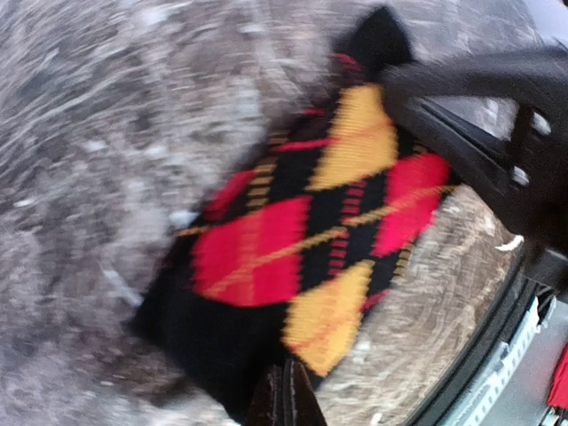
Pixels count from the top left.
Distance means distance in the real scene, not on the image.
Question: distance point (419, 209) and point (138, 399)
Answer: About 13.6 cm

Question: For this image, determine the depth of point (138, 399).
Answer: About 9.3 cm

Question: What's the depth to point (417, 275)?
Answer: About 14.2 cm

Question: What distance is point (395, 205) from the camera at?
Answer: About 11.3 cm

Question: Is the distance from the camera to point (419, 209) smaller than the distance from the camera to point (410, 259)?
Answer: Yes

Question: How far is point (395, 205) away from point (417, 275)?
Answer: About 5.2 cm

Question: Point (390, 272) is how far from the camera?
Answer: About 11.6 cm

